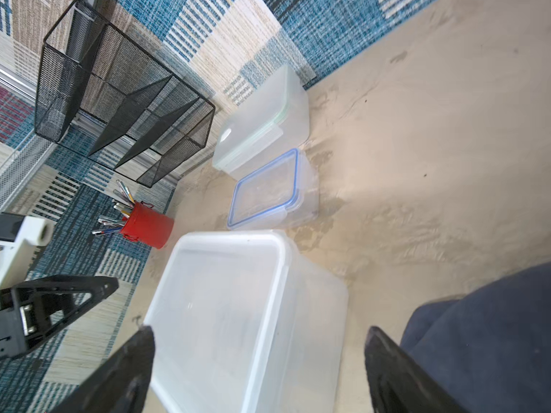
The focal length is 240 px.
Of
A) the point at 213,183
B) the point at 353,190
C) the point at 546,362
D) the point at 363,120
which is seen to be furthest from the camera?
the point at 213,183

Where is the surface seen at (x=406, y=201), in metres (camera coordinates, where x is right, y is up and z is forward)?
(0.132, 0.005, 0.257)

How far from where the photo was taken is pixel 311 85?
53.7 centimetres

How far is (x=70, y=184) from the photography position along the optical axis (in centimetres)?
69.6

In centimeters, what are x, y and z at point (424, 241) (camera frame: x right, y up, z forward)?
(13.3, -2.9, 22.9)

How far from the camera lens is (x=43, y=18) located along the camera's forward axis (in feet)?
1.587

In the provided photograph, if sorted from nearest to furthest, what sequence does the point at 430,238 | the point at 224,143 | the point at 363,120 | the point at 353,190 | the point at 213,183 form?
1. the point at 430,238
2. the point at 353,190
3. the point at 363,120
4. the point at 224,143
5. the point at 213,183

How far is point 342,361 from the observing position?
9.11 inches

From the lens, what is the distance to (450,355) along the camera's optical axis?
0.170 metres

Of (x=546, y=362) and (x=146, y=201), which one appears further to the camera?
(x=146, y=201)

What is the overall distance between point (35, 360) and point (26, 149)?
50.8cm

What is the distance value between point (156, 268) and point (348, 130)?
59.7cm

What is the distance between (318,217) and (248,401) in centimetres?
21.6

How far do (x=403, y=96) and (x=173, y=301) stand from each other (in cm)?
36.9

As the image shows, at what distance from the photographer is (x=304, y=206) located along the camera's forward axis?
0.312 metres

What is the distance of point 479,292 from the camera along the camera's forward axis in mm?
170

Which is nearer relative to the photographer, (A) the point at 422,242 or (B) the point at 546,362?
(B) the point at 546,362

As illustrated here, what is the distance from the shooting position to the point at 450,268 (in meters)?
0.208

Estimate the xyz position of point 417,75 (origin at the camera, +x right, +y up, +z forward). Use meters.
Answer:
(0.177, 0.154, 0.318)

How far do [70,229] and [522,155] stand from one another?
92.9 centimetres

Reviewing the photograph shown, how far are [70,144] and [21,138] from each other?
0.108 metres

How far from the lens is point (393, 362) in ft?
0.260

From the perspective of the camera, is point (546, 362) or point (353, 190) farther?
point (353, 190)
